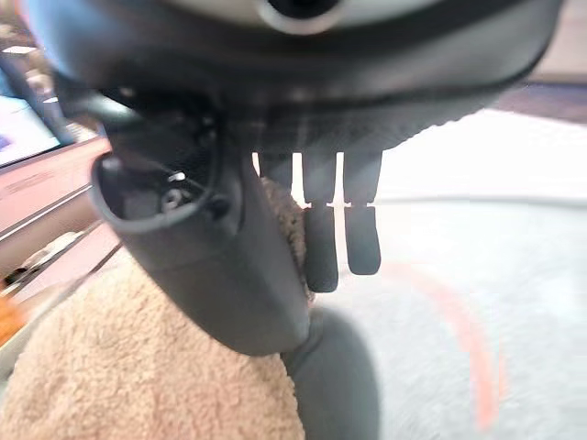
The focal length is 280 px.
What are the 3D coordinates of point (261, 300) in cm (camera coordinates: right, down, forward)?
(-1.0, 2.1, 8.4)

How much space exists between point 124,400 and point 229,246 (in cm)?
7.4

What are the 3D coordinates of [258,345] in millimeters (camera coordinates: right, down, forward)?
(-12, 40, 97)

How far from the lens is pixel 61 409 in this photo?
0.09m

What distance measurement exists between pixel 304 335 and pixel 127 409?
0.214 ft

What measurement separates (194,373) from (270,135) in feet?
0.27

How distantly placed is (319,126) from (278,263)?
4.1cm

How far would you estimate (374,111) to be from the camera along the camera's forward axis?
0.185 ft

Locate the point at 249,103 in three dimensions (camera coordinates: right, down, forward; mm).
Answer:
(-9, -25, 54)

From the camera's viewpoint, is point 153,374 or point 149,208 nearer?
point 149,208

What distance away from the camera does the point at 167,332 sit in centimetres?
10.0

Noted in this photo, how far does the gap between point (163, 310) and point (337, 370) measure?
0.09 meters

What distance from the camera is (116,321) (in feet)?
0.33

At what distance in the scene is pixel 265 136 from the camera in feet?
0.21

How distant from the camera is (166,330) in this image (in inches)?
3.93

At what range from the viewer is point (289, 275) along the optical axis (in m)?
0.09

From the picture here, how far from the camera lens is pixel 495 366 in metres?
0.12

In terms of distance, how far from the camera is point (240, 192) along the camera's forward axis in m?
0.06

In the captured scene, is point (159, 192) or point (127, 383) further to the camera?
point (127, 383)

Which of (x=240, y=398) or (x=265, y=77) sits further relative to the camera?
(x=240, y=398)
